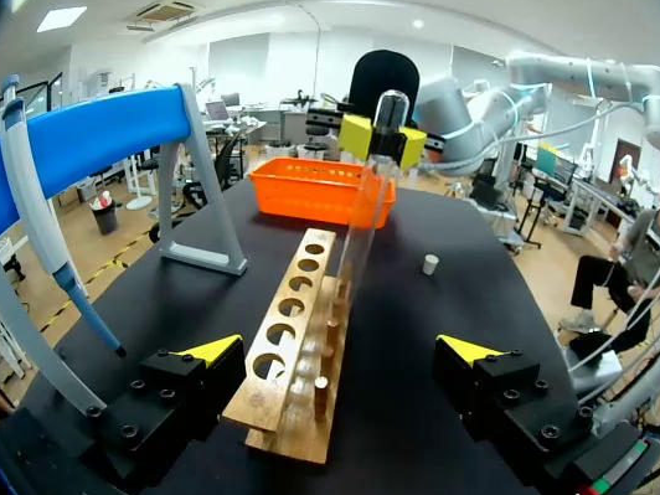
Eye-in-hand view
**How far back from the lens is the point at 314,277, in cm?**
About 24.9 cm.

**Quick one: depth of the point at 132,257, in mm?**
Depth: 1586 mm.

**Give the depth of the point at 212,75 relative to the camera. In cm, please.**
465.6 cm.

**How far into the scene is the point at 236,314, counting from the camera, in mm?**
Estimated at 308 mm.

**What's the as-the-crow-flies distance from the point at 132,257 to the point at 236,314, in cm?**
Close to 188.4 cm.

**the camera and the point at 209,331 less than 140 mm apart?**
nope

